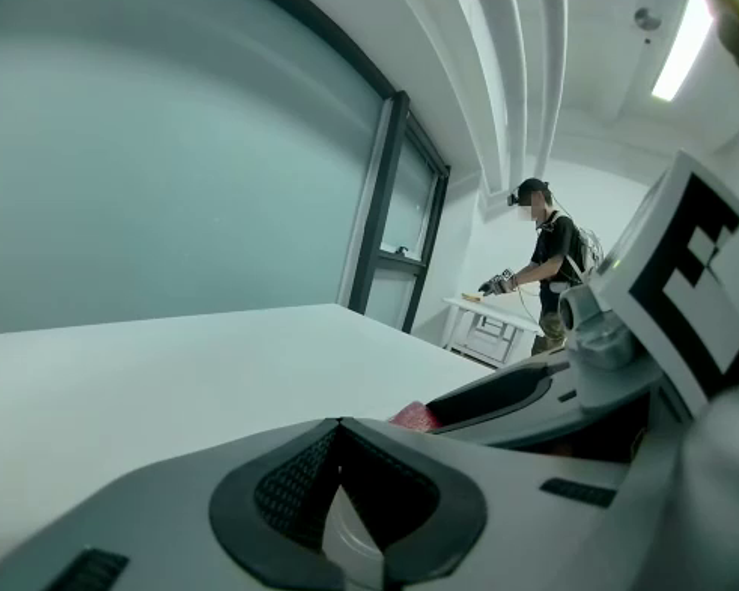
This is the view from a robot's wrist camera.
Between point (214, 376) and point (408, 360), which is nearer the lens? point (214, 376)
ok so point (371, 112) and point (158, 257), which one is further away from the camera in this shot point (371, 112)
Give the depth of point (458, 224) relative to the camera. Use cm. 179.3
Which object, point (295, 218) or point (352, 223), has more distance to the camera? point (352, 223)
